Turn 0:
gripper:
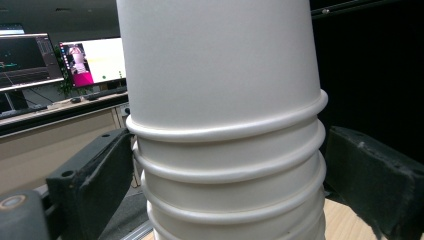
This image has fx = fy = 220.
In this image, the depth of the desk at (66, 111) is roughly 87.7 cm.
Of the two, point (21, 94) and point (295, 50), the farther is point (21, 94).
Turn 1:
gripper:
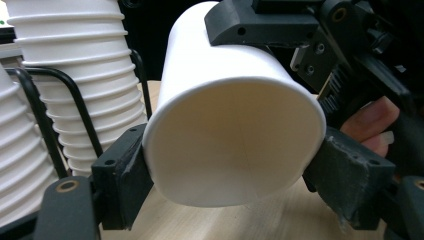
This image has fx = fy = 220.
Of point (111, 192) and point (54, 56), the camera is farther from point (54, 56).
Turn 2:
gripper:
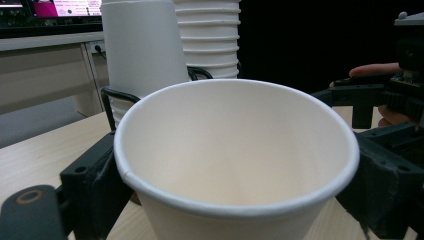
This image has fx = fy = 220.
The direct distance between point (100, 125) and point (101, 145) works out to 38.2 cm.
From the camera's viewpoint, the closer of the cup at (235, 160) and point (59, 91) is the cup at (235, 160).
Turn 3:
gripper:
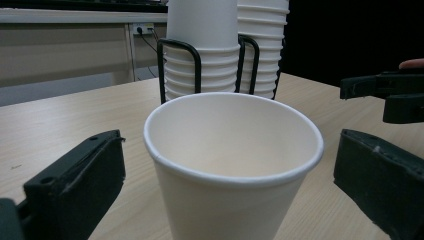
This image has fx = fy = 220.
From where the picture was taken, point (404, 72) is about 25.6 cm away.
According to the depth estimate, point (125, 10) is 108.4 cm from the camera.
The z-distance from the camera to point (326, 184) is 23.0 cm.
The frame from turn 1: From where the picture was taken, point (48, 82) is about 16.4 cm away.
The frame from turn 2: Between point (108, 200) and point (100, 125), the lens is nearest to point (108, 200).
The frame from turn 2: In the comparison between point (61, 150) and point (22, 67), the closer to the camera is point (61, 150).
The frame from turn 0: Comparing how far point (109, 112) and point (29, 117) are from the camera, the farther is point (109, 112).
